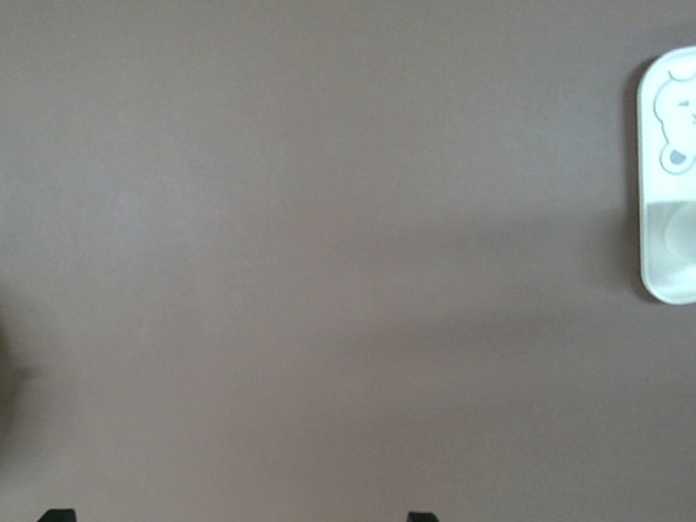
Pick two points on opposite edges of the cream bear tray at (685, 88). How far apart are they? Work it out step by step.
Physical size ≈ 22.1 cm
Edge pixels: (685, 49), (685, 302)
Apparent size = 302 − 49 = 253 px
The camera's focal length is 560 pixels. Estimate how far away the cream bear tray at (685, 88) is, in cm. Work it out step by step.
Depth = focal length × physical size / apparent size = 560 × 22.1 / 253 = 48.9 cm
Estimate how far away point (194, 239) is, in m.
0.53
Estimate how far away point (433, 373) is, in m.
0.55
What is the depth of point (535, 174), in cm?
50.5
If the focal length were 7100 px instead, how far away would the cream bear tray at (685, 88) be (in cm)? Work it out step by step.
Depth = focal length × physical size / apparent size = 7100 × 22.1 / 253 = 620.2 cm
